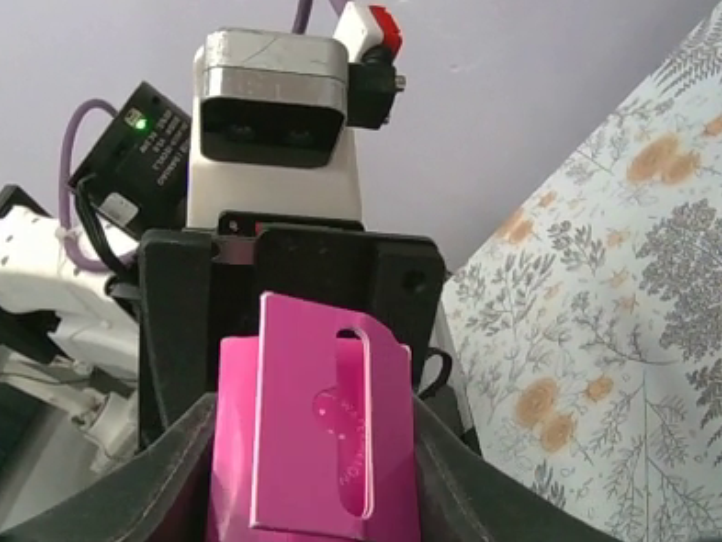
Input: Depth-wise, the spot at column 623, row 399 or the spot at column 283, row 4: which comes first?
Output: spot at column 623, row 399
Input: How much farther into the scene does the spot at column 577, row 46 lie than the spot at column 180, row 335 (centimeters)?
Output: 50.2
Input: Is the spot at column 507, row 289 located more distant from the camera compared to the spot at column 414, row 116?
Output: no
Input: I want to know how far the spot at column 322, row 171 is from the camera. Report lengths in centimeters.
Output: 24.0
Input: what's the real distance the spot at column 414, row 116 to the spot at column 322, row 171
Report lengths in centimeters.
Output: 52.8
